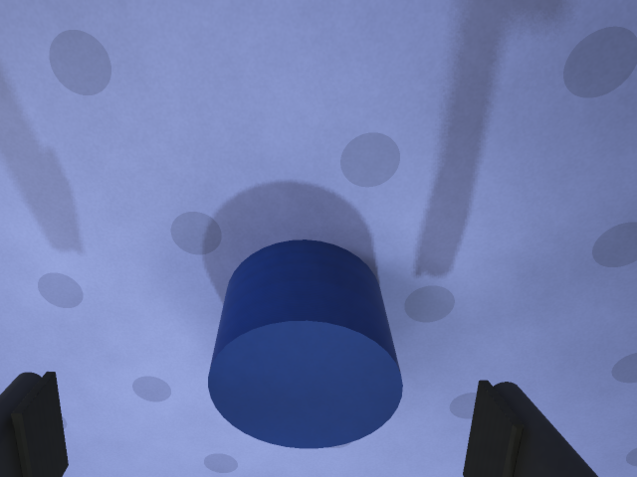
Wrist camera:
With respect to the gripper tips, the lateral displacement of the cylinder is 9 mm right.
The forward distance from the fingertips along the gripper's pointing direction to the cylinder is 6 mm.
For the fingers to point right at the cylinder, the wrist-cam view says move up.
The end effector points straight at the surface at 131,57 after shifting 29 mm left and 75 mm up.
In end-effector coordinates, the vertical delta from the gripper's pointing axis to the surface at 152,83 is 69 mm up.
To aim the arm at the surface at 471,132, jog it 45 mm right and 59 mm up.
